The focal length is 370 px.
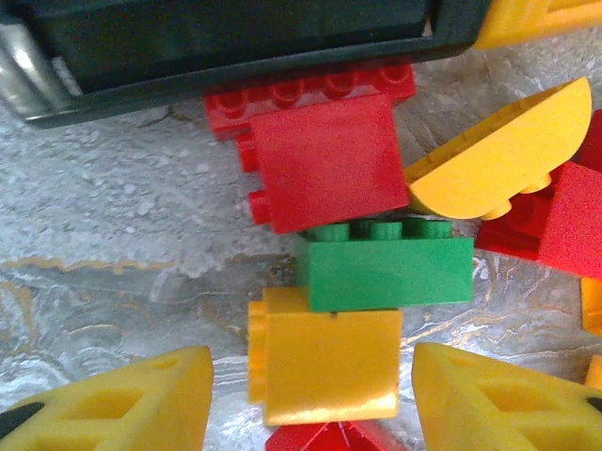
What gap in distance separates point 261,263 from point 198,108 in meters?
0.06

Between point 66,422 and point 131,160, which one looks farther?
point 131,160

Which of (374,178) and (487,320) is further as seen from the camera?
(487,320)

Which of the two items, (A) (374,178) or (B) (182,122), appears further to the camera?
(B) (182,122)

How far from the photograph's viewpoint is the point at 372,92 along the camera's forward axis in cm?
10.9

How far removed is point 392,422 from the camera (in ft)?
0.46

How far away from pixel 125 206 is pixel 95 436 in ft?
0.26

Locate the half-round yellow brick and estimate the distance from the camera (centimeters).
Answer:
(508,160), 10.6 centimeters

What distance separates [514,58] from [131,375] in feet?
0.53

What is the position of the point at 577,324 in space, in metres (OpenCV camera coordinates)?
(0.112, 0.041, 0.150)

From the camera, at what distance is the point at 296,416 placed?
101 millimetres

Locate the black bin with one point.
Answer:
(245, 38)

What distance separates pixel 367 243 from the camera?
0.10 m

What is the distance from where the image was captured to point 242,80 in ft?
0.32

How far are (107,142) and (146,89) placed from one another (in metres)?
0.04

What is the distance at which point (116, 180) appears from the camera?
4.71 inches

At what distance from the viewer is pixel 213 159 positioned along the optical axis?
0.12m

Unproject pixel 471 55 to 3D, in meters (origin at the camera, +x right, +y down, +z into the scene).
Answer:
(0.061, -0.063, 0.135)

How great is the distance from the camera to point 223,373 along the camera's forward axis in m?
0.13
